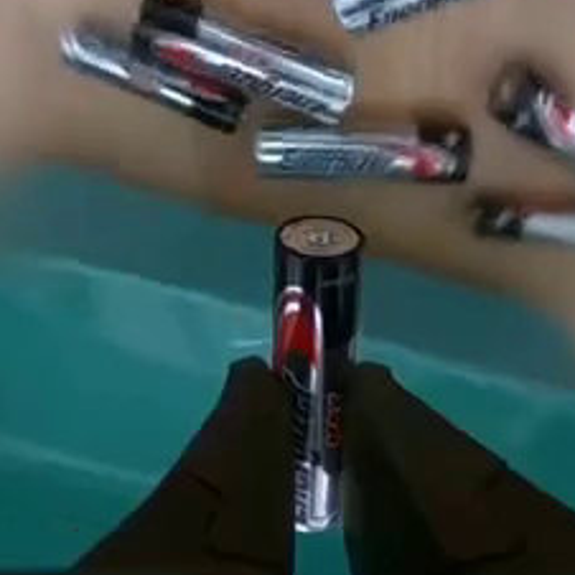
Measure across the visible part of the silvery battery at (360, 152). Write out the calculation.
Physical size ~ 4.9 cm
Edges: (255, 152), (469, 152)
Size in the image = 469 - 255 = 214 px
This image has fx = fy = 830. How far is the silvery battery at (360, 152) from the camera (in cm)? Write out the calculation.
Distance = focal length * physical size / size in the image = 830 * 4.9 / 214 = 19.0 cm
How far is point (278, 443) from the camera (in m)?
0.08
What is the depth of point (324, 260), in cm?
9.4
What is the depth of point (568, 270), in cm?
21.6
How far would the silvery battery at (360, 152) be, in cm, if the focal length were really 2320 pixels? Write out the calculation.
Distance = focal length * physical size / size in the image = 2320 * 4.9 / 214 = 53.1 cm
